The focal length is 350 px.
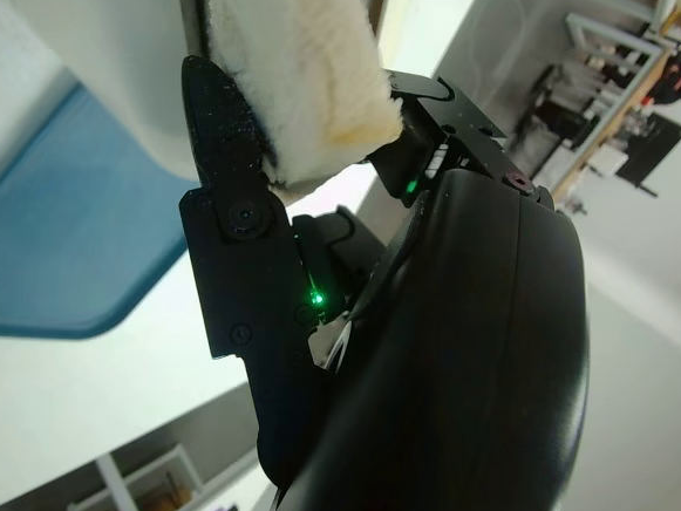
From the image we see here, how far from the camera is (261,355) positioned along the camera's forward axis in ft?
0.228

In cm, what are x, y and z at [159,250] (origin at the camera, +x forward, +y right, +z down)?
(35.7, -18.3, -0.5)

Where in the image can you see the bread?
[297, 68]

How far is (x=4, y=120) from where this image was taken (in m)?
0.205

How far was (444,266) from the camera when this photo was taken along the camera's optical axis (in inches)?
2.45

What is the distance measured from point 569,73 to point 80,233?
3.584 m

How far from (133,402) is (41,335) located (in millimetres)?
218

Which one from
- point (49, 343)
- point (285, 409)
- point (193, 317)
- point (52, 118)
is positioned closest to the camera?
point (285, 409)

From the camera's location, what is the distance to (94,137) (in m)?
0.248

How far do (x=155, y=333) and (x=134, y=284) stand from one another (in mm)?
97

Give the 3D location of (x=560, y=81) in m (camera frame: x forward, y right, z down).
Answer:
(2.867, 1.808, -1.428)

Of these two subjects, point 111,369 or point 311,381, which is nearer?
point 311,381

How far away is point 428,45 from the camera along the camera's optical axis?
1.496ft

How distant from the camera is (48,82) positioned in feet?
0.686

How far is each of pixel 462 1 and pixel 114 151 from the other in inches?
17.55

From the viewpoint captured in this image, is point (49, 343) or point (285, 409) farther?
point (49, 343)

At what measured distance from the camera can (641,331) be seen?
2695 mm

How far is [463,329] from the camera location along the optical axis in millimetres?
57
